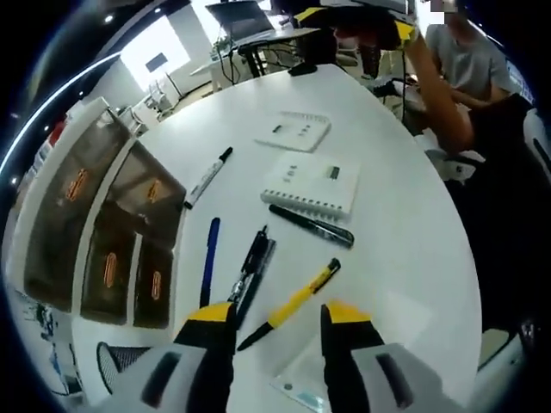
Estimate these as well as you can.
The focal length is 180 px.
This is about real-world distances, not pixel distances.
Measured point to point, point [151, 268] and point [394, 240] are 279 mm apart.
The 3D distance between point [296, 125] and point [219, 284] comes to 264 mm.
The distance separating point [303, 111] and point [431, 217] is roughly 287 mm.
